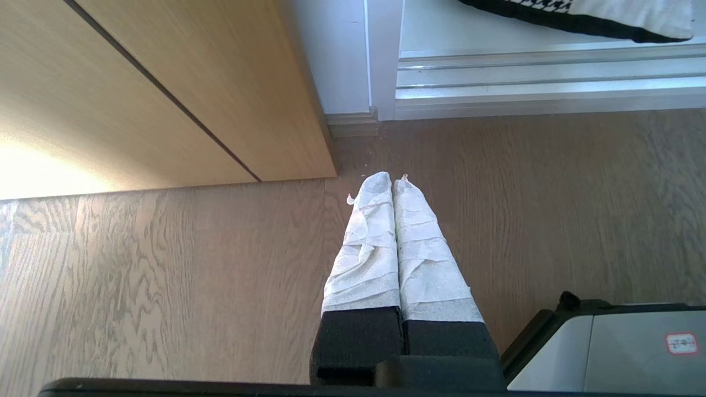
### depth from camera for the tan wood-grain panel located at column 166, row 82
Around 394 mm.

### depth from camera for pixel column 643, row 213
Around 717 mm.

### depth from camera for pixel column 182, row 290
Around 712 mm.

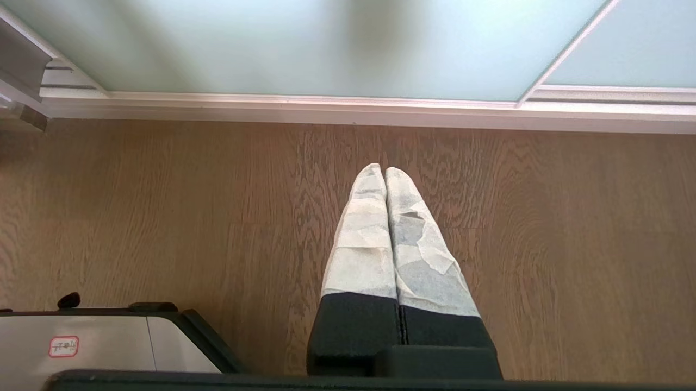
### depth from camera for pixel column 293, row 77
Around 644 mm.

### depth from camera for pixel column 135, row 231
Around 719 mm.

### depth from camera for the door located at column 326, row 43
Around 555 mm.

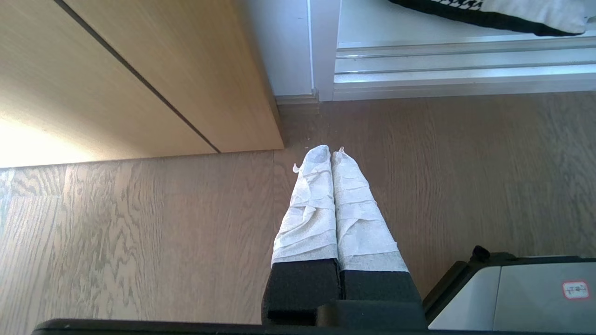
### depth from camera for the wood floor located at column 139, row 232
Around 720 mm.

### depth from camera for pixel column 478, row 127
Around 756 mm.

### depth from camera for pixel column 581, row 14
Around 585 mm.

